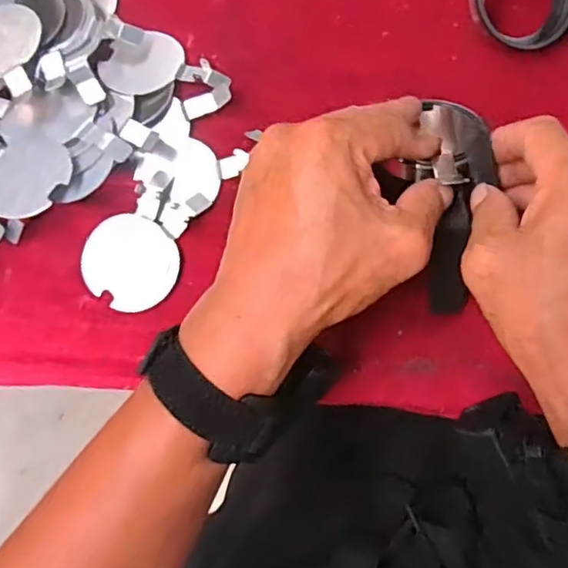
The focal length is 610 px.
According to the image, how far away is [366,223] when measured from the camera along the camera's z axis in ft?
0.896

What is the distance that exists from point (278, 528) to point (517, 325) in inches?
11.10

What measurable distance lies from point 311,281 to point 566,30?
0.860 feet

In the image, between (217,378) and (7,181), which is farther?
(7,181)

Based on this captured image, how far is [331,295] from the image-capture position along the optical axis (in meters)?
0.279

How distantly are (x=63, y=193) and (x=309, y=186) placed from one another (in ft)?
0.631

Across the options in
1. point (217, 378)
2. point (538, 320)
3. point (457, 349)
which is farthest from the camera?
point (457, 349)

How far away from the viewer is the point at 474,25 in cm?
38.8

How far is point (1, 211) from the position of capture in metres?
0.406

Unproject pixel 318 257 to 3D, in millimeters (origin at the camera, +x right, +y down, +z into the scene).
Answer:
(17, -13, 276)

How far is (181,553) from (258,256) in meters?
0.143

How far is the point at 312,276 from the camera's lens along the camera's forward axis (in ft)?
0.909

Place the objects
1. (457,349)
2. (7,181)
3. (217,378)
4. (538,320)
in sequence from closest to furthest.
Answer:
(538,320) < (217,378) < (457,349) < (7,181)

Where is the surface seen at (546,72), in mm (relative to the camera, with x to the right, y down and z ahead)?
(176, -143, 373)

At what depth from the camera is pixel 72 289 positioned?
0.410 meters

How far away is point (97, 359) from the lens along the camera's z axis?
0.404m

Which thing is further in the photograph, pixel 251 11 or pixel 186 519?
pixel 251 11

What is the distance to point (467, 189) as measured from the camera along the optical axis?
1.082 ft

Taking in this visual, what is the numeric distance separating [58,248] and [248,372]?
0.617 feet

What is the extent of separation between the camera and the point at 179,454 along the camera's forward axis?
0.957 ft

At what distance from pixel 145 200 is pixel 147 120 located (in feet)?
0.183

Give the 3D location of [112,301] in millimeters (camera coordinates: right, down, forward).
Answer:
(-102, 9, 407)
